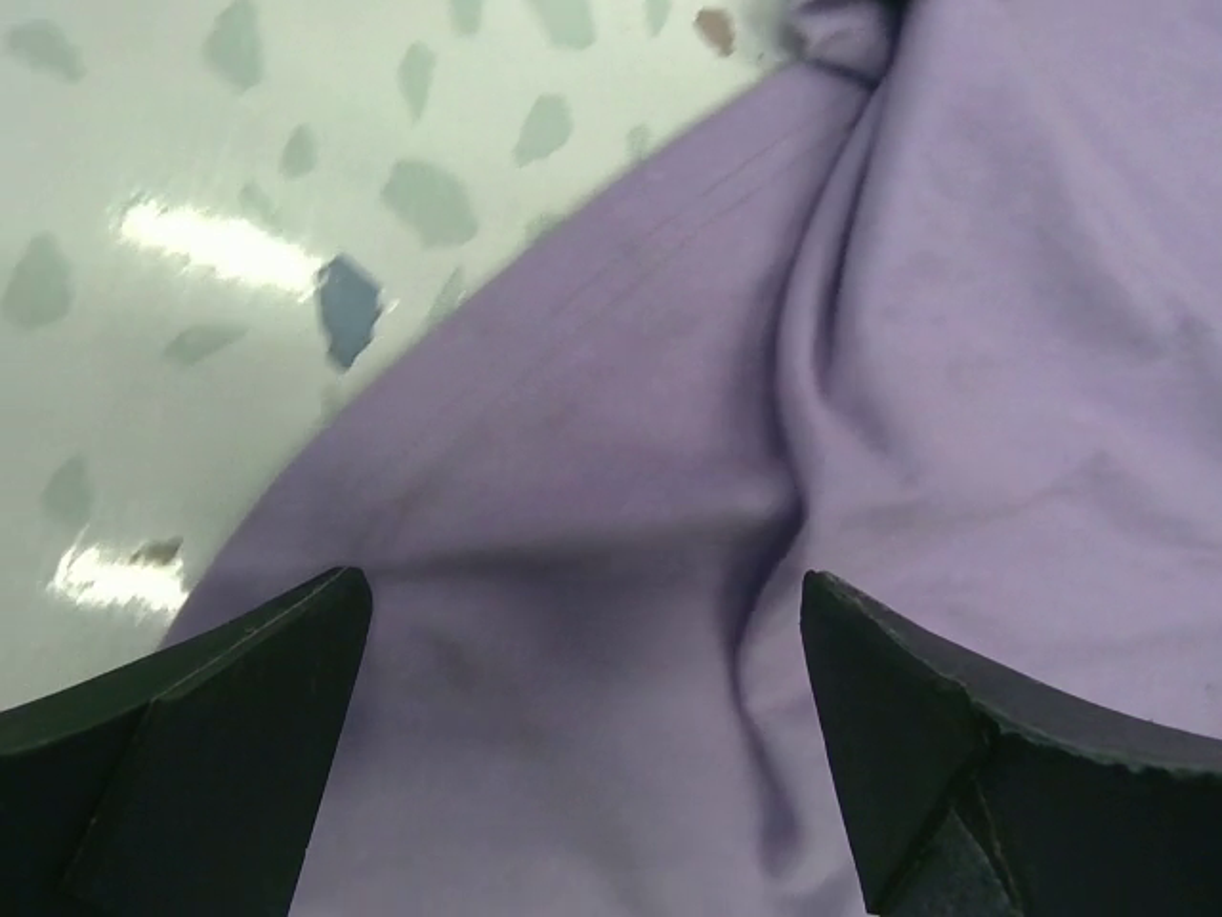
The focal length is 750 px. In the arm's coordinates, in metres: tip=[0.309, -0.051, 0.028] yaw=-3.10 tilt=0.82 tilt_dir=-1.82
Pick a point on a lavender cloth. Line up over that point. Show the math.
Lavender cloth: at (884, 335)
Going straight down, the gripper lands at: (562, 569)
Gap right in the picture ≈ 0.077 m
Gap up in the picture ≈ 0.054 m
Picture right, in the arm's axes = (cos(yaw), sin(yaw)) = (cos(-3.10), sin(-3.10)) = (-0.999, -0.042)
Picture up, in the arm's axes = (-sin(yaw), cos(yaw)) = (0.042, -0.999)
Move = gap right × picture right + gap up × picture up = 0.077 × (-0.999, -0.042) + 0.054 × (0.042, -0.999) = (-0.075, -0.057) m
New position = tip + move = (0.309, -0.051) + (-0.075, -0.057) = (0.234, -0.108) m
Distance to move = √((-0.075)² + (-0.057)²) = 0.094 m
Already lined up (within 0.02 m)? 0.094 ≥ 0.02, so no
